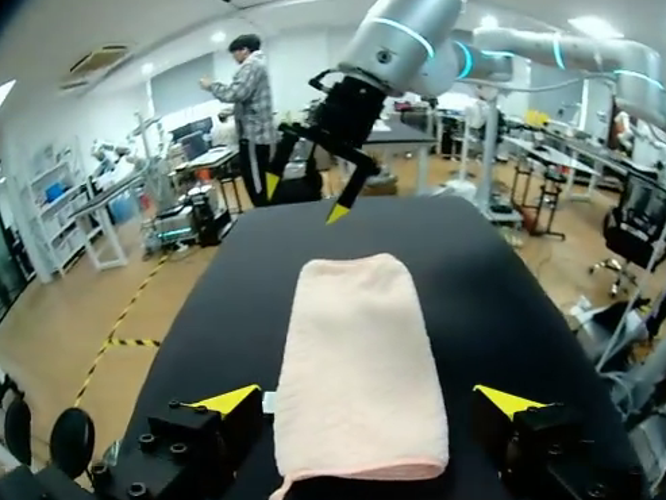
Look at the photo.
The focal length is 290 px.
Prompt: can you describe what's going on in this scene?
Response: it looks like a robotics lab, with a robot arm reaching over a dark table that has a pale cloth lying on it. black gripper jaws with yellow tips show at the bottom of the view. a person in a checked shirt stands in the background among desks, shelves and equipment.

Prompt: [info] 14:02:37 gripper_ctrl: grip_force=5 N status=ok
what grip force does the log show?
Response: 5 N

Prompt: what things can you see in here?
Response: there's a pale pink cloth, a dark table, a silver robot arm, grippers with yellow tips, a person, shelves, desks and an office chair.

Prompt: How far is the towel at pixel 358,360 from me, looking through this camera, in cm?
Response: Around 35.0 cm.

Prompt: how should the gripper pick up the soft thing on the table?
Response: pinch it gently by an edge

